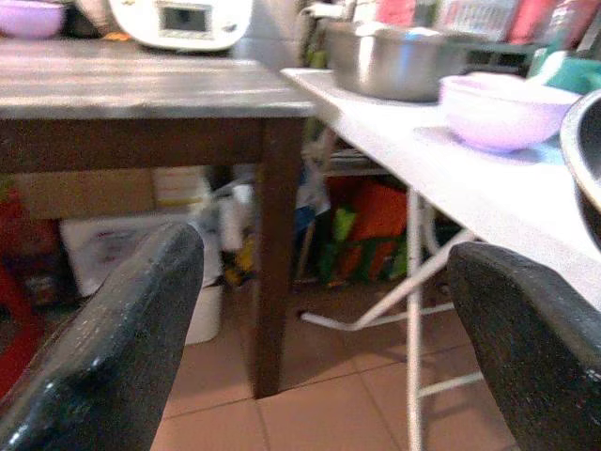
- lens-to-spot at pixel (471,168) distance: 39 centimeters
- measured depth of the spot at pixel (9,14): 76 centimeters
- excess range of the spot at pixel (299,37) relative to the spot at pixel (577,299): 107 centimeters
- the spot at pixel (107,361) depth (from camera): 6 centimeters
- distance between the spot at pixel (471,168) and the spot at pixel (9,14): 92 centimeters
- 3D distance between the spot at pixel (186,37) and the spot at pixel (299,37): 46 centimeters
